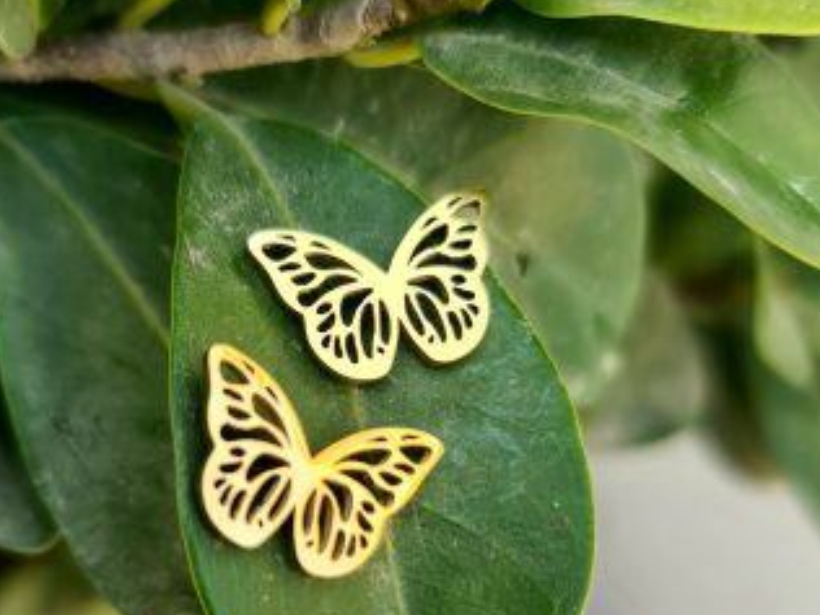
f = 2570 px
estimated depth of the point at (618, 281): 25.4 centimeters.
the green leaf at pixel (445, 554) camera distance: 22.0 centimeters.
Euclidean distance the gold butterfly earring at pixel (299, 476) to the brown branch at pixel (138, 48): 5.1 centimeters.
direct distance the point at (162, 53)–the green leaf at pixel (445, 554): 5.6 centimeters.
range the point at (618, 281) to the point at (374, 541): 5.1 centimeters.
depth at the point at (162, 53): 23.9 centimeters.
